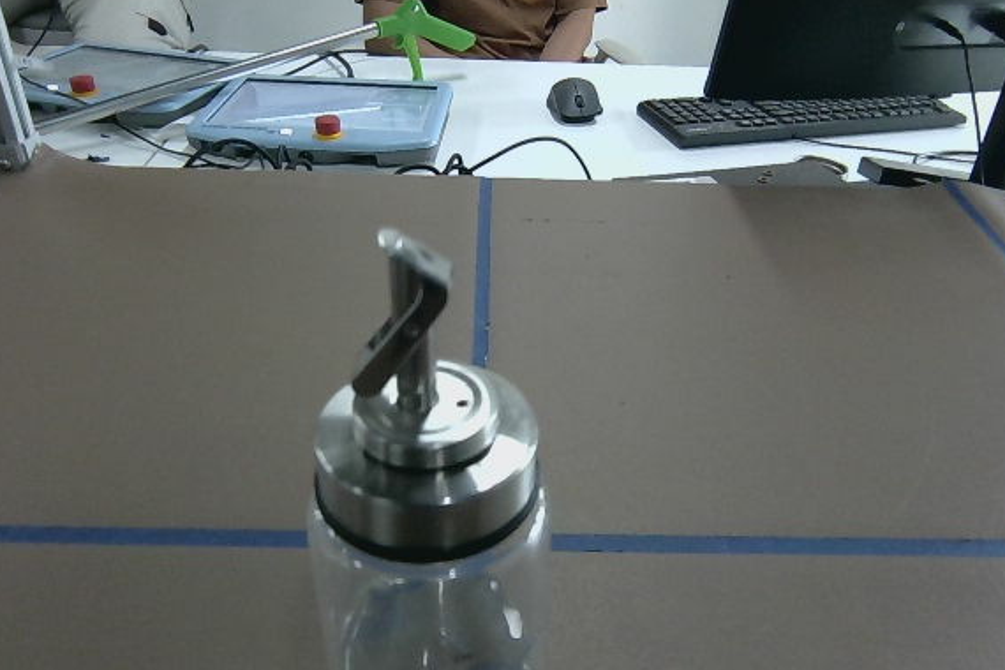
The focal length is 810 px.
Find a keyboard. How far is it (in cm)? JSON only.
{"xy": [797, 117], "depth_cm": 109.5}
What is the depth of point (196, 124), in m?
0.96
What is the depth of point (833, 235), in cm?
63.5
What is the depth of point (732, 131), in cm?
104.5
